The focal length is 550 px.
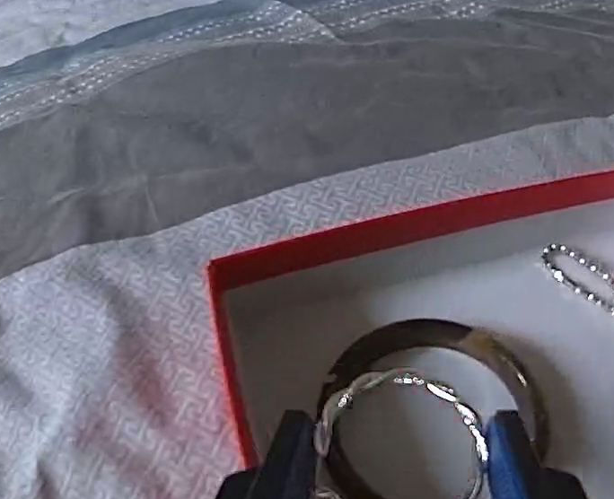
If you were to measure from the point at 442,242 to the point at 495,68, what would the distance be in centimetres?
17.2

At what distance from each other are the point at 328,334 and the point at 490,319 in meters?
0.061

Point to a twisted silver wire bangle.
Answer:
(402, 454)

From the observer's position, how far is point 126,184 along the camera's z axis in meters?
0.262

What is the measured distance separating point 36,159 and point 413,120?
21.1cm

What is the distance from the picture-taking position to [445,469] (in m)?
0.163

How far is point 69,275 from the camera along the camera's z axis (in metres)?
0.224

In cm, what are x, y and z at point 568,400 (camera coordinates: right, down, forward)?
(9.1, 5.4, 17.4)

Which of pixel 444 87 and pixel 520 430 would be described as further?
pixel 444 87

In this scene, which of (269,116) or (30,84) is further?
(30,84)

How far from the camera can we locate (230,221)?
0.238 m

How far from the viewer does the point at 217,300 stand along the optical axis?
0.557 feet

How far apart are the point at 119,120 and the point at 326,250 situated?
0.181 meters

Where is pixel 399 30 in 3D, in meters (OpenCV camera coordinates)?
(0.059, -0.151, 0.355)

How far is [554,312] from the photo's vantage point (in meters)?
0.197

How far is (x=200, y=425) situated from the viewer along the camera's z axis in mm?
178

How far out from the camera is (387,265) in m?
0.199

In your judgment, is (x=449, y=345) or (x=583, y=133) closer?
(x=449, y=345)
